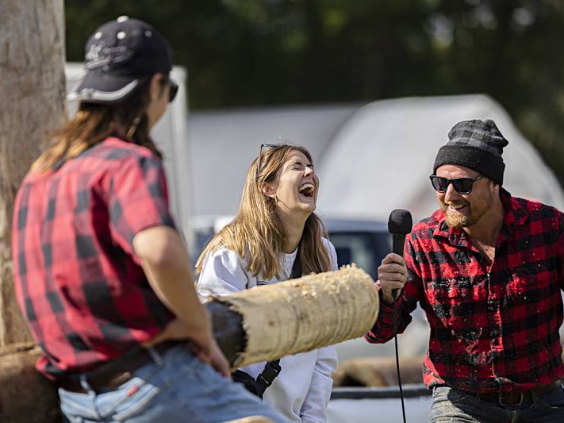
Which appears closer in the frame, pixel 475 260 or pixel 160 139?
pixel 475 260

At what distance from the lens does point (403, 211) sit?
855 centimetres

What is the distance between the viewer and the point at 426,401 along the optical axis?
1108 centimetres

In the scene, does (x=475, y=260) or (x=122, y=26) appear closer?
(x=122, y=26)

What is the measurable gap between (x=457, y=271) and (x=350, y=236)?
371 inches

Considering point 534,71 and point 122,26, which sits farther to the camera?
point 534,71

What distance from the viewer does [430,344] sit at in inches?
354

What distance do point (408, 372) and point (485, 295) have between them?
4419 mm

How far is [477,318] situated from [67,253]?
318 centimetres

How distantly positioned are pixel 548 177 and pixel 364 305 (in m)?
22.3

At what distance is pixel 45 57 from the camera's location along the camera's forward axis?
7.65 metres

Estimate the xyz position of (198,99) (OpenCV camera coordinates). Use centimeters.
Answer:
(-205, -275, 5016)

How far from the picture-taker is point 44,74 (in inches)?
301

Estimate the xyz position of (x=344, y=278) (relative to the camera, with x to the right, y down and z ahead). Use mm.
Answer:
(233, 247, 7567)

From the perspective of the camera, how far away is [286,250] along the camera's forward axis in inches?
356

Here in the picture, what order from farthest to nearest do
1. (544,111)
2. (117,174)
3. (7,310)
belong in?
(544,111) > (7,310) > (117,174)

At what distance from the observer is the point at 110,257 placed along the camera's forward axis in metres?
5.83

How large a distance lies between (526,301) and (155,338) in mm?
3064

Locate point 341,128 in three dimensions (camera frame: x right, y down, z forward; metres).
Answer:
(0.97, -1.34, 33.19)

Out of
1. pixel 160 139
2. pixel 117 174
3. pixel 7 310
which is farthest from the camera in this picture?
pixel 160 139

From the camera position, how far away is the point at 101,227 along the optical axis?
19.1 ft

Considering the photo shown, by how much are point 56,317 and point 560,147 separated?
40170 mm

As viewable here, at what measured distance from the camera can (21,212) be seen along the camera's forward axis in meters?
6.14
